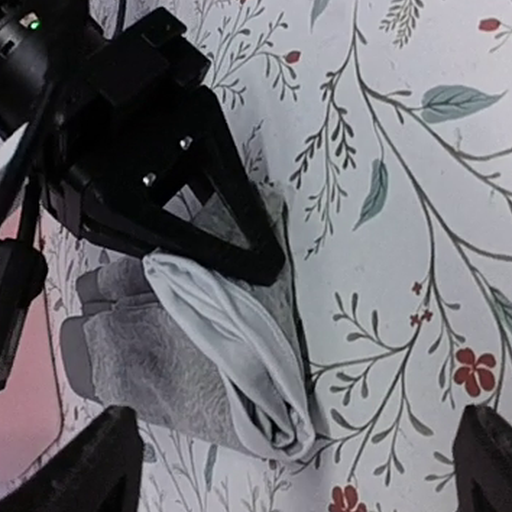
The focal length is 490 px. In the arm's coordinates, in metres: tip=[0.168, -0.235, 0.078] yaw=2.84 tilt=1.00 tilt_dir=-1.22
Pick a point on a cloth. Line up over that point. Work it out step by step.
Cloth: at (220, 336)
Spot straight below the gripper: (459, 391)
Offset right in the picture ≈ -0.078 m
Offset up in the picture ≈ 0.019 m
Picture right, in the arm's axes = (cos(yaw), sin(yaw)) = (cos(2.84), sin(2.84)) = (-0.955, 0.297)
Picture up, in the arm's axes = (-sin(yaw), cos(yaw)) = (-0.297, -0.955)
Move = offset right * picture right + offset up * picture up = -0.078 * (-0.955, 0.297) + 0.019 * (-0.297, -0.955) = (0.069, -0.041) m
Goal = tip + move = (0.168, -0.235) + (0.069, -0.041) = (0.237, -0.276) m
Distance to move = sqrt(0.069^2 + (-0.041)^2) = 0.080 m
Already lined up (within 0.02 m)? 0.080 >= 0.02, so no
